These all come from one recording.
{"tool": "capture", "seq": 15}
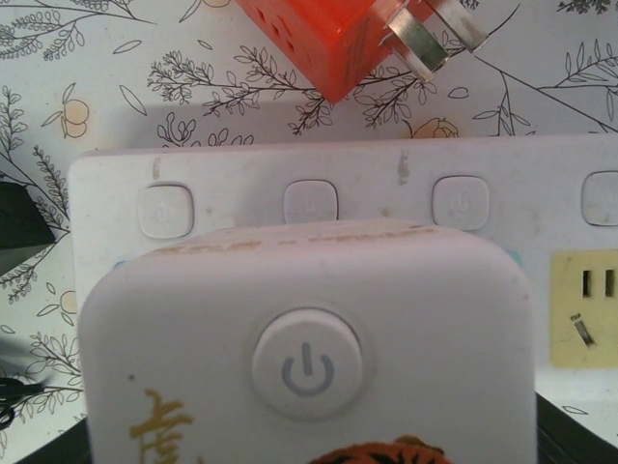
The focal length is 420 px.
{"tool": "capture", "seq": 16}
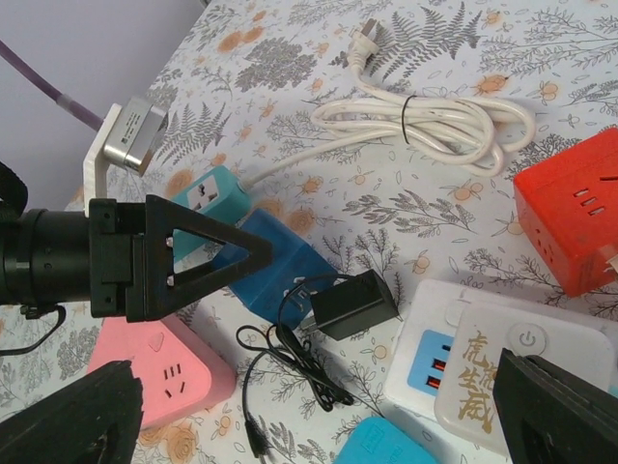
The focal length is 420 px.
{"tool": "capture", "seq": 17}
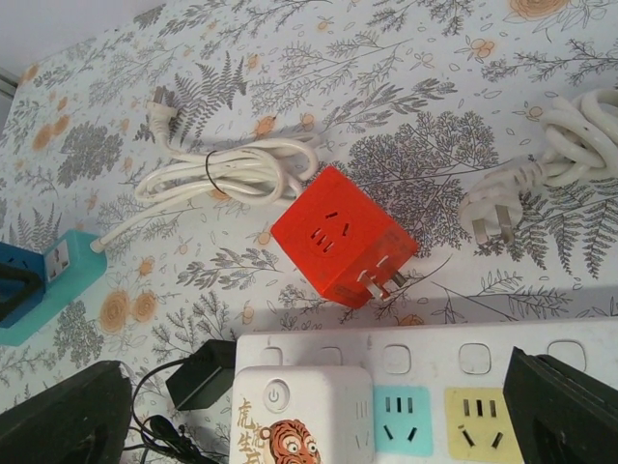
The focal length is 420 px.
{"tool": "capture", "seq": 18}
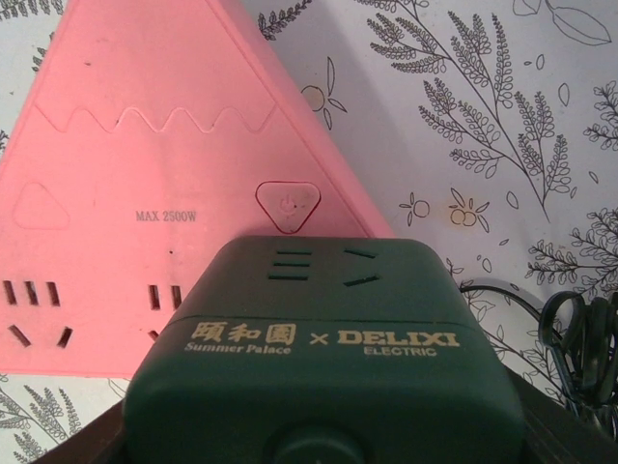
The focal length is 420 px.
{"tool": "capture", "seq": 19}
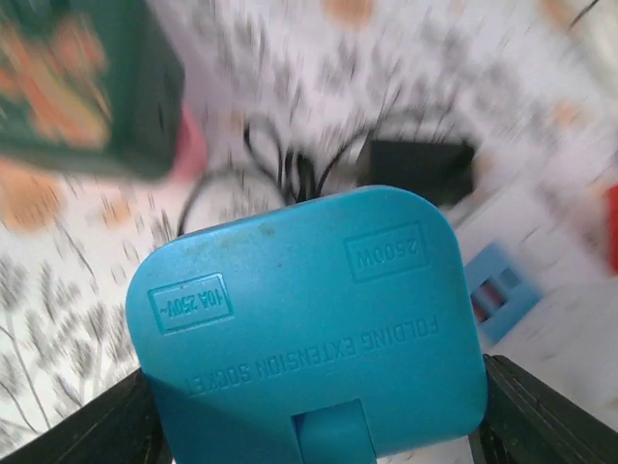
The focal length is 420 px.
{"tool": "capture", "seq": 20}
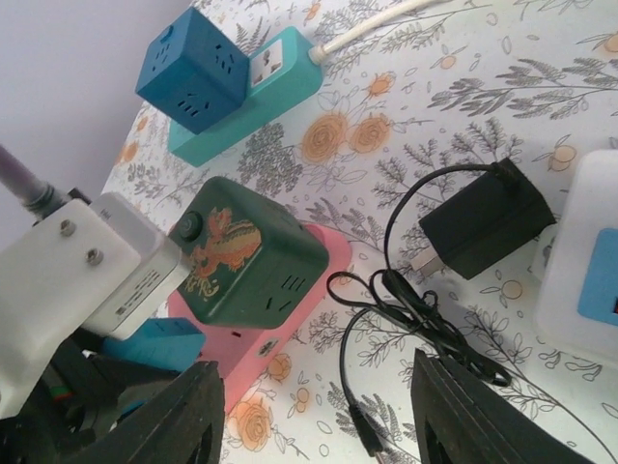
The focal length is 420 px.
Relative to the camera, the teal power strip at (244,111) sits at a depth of 342 mm.
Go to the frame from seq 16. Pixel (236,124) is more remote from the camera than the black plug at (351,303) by 215 mm.
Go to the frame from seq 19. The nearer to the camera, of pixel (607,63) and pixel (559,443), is pixel (559,443).
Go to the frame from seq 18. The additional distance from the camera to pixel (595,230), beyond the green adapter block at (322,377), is 81 mm.
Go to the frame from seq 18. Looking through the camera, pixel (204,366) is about 58 mm away.
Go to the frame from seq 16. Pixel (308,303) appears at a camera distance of 309 mm.
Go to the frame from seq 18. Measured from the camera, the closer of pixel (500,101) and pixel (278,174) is pixel (278,174).
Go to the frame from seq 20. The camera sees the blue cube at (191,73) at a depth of 298 mm.
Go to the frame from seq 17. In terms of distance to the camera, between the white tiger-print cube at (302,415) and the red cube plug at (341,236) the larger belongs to the red cube plug.
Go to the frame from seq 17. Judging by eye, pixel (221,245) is 360 mm from the camera.
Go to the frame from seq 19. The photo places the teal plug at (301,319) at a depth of 77 mm.
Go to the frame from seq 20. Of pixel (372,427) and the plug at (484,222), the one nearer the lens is the plug at (484,222).
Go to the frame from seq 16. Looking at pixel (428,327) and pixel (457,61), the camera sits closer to pixel (428,327).
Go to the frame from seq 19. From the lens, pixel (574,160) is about 228 mm away.
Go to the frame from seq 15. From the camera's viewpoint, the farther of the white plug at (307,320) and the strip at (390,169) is the strip.
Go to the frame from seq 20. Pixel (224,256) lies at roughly 188 mm from the camera.
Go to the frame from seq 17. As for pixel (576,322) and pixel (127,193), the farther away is pixel (127,193).
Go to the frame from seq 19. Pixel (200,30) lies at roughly 230 mm from the camera.
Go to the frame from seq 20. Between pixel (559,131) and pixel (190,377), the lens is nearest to pixel (190,377).
